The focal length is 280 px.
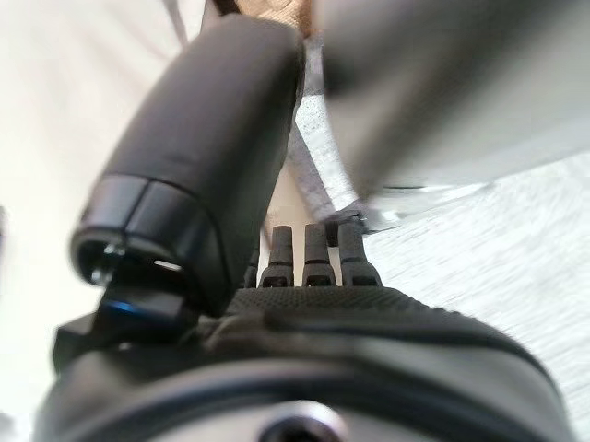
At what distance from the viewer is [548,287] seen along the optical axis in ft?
1.690

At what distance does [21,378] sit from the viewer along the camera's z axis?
319mm

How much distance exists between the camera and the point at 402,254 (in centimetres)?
58.7

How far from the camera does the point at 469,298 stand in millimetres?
550

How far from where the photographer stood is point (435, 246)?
0.570m

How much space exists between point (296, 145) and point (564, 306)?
2.007 ft

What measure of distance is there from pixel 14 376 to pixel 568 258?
0.879 m

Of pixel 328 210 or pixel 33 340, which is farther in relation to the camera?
pixel 328 210

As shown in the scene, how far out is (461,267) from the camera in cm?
55.6

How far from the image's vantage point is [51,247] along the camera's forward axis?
0.335 meters

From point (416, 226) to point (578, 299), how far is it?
30.7 cm

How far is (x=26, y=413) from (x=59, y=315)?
0.117 m

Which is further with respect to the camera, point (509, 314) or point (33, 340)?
point (509, 314)

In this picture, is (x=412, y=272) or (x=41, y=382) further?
(x=412, y=272)

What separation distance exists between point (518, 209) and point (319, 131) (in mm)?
424

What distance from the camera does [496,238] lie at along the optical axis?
541 millimetres

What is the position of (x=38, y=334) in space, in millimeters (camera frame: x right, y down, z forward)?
(-273, 134, 322)

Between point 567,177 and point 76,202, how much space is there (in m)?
0.813

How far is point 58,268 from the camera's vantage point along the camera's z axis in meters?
0.331

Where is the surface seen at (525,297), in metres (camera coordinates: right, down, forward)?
(0.480, 0.149, 0.524)

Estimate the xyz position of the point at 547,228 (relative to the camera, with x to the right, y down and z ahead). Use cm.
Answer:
(51.6, 1.7, 51.8)
